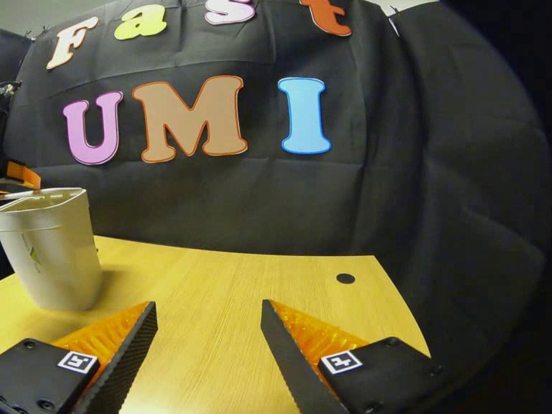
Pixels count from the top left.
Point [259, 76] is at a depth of 64.6 cm.
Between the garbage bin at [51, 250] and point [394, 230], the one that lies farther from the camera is point [394, 230].
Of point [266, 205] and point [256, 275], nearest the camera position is point [256, 275].
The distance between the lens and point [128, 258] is 58.8 cm.
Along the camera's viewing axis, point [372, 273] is 62.5 cm out.
